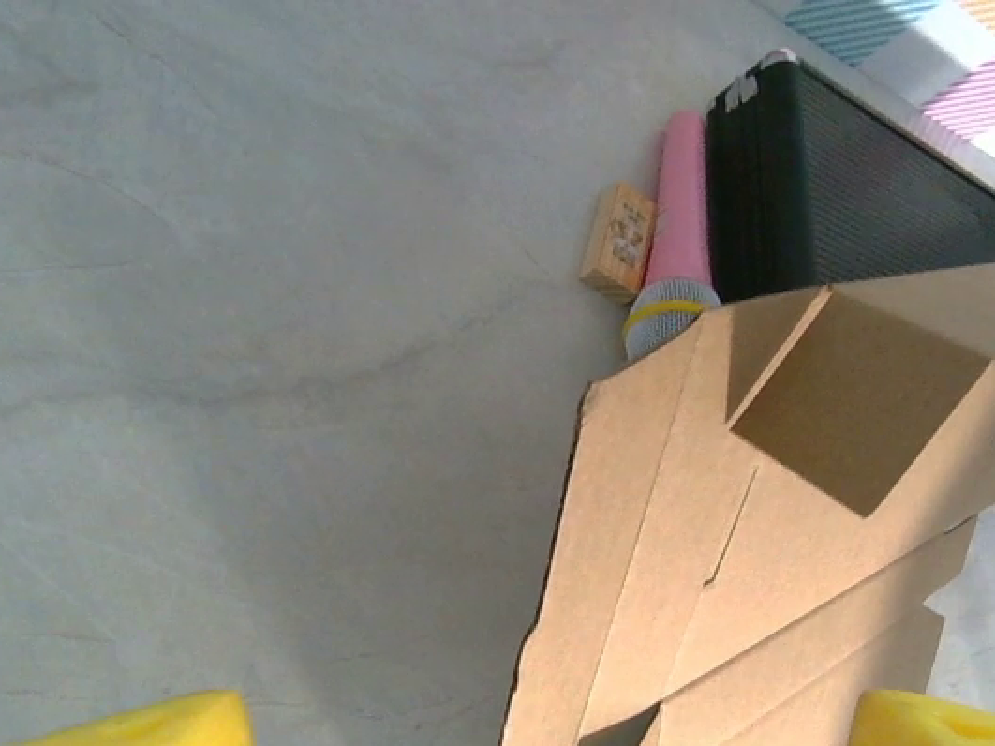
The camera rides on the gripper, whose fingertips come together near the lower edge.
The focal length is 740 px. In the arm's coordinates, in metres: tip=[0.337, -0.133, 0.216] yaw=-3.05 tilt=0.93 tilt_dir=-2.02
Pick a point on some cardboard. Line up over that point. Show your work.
Cardboard: pixel (733, 492)
Going straight down, the gripper lands at: (220, 701)
Offset right in the picture ≈ 0.083 m
Offset up in the picture ≈ 0.052 m
Picture right, in the arm's axes = (cos(yaw), sin(yaw)) = (cos(-3.05), sin(-3.05)) = (-0.996, -0.091)
Picture up, in the arm's axes = (-sin(yaw), cos(yaw)) = (0.091, -0.996)
Move = offset right × picture right + offset up × picture up = 0.083 × (-0.996, -0.091) + 0.052 × (0.091, -0.996) = (-0.078, -0.059) m
Goal = tip + move = (0.337, -0.133) + (-0.078, -0.059) = (0.259, -0.192) m
Length of the move = √((-0.078)² + (-0.059)²) = 0.098 m
Already lined up (within 0.02 m)? 0.098 ≥ 0.02, so no
